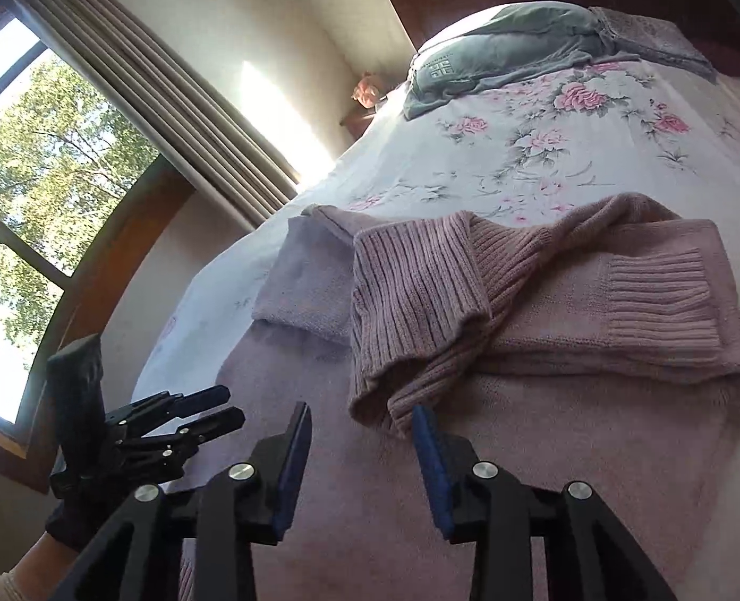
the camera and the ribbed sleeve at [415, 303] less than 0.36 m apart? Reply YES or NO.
YES
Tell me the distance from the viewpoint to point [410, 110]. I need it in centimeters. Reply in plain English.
In this image, the depth of point [410, 110] is roughly 85.5 cm.
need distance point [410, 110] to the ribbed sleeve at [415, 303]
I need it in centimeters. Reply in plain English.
The Euclidean distance from point [410, 110] to the ribbed sleeve at [415, 303] measures 87.6 cm.
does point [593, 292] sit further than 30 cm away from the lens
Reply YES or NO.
NO
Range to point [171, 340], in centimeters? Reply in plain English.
Looking through the camera, point [171, 340] is about 56.9 cm away.
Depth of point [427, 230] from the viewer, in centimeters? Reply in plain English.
From the viewpoint of this photo, point [427, 230] is 23.8 cm away.
